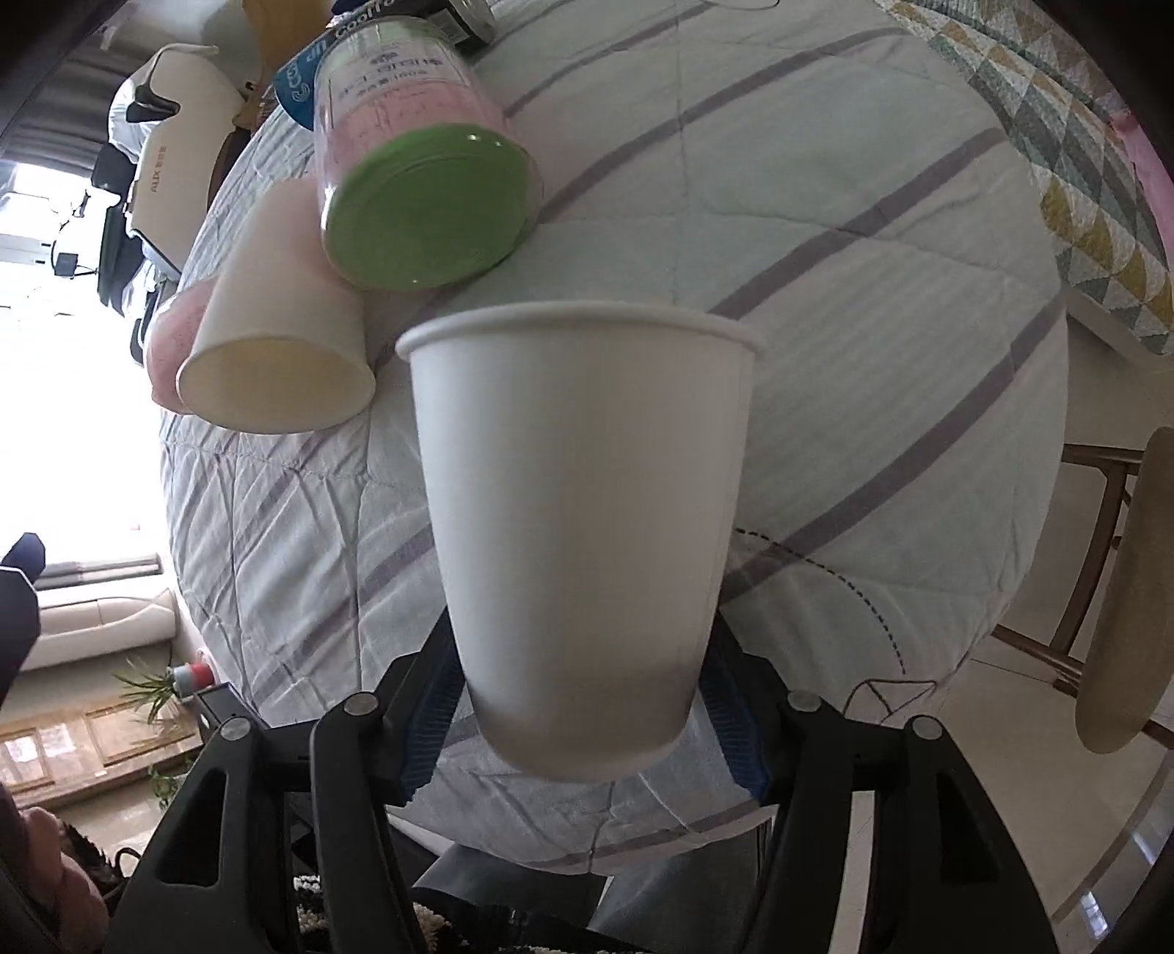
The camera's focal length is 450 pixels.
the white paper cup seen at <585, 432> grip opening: 56 mm
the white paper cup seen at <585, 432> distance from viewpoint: 65 mm
